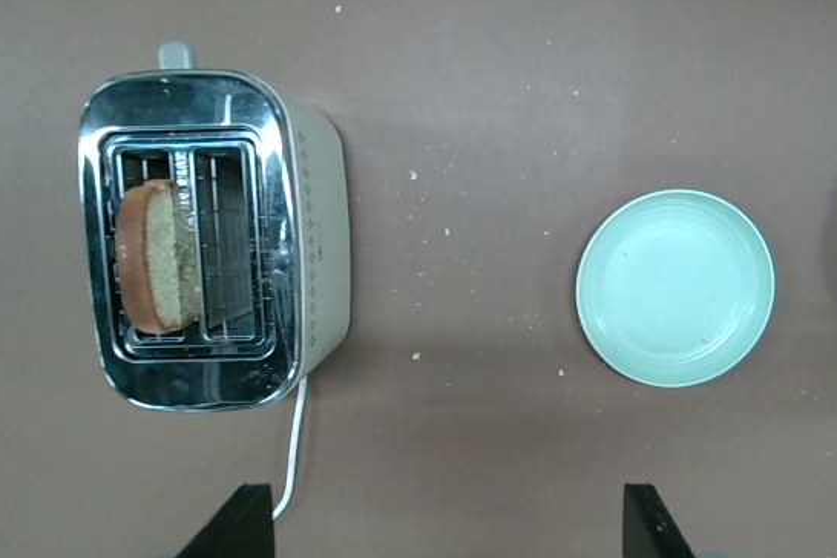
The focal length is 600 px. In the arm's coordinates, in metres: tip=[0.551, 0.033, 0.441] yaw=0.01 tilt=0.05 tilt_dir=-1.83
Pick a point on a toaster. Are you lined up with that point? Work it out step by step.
Toaster: at (253, 158)
Where the gripper would land: (483, 274)
Offset right in the image ~ -0.156 m
Offset up in the image ~ 0.110 m
Image right, in the arm's axes = (cos(yaw), sin(yaw)) = (cos(0.01), sin(0.01)) = (1.000, 0.010)
Image up, in the arm's axes = (-sin(yaw), cos(yaw)) = (-0.010, 1.000)
Move = offset right * image right + offset up * image up = -0.156 * (1.000, 0.010) + 0.110 * (-0.010, 1.000) = (-0.157, 0.108) m
Target = tip + move = (0.551, 0.033) + (-0.157, 0.108) = (0.394, 0.141) m
Distance to move = sqrt((-0.157)**2 + 0.108**2) = 0.191 m
Lined up (within 0.02 m)? 0.191 >= 0.02, so no
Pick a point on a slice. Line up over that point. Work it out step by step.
Slice: at (154, 238)
Where the gripper would land: (483, 274)
Offset right in the image ~ -0.211 m
Offset up in the image ~ 0.057 m
Image right, in the arm's axes = (cos(yaw), sin(yaw)) = (cos(0.01), sin(0.01)) = (1.000, 0.010)
Image up, in the arm's axes = (-sin(yaw), cos(yaw)) = (-0.010, 1.000)
Move = offset right * image right + offset up * image up = -0.211 * (1.000, 0.010) + 0.057 * (-0.010, 1.000) = (-0.212, 0.055) m
Target = tip + move = (0.551, 0.033) + (-0.212, 0.055) = (0.339, 0.088) m
Distance to move = sqrt((-0.212)**2 + 0.055**2) = 0.219 m
Lined up already (within 0.02 m)? 0.219 >= 0.02, so no
